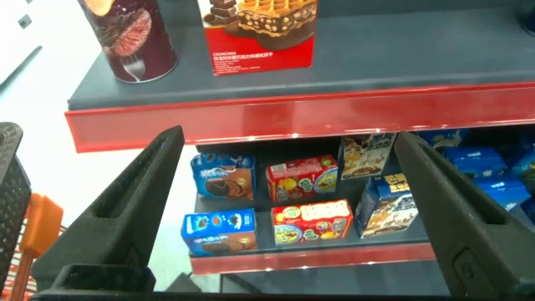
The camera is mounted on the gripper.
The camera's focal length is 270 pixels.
Query: Before I do anything, I need to know how wide the blue pack located at <223, 171> is. (in centimetres) Round it.
Result: 13 centimetres.
Query: What is the maximum extent of the red pack located at <299, 178>, in centimetres? Round it.
Result: 15 centimetres.
Query: Which is the more distant of the maroon can and the blue pack located at <223, 171>?
Result: The blue pack.
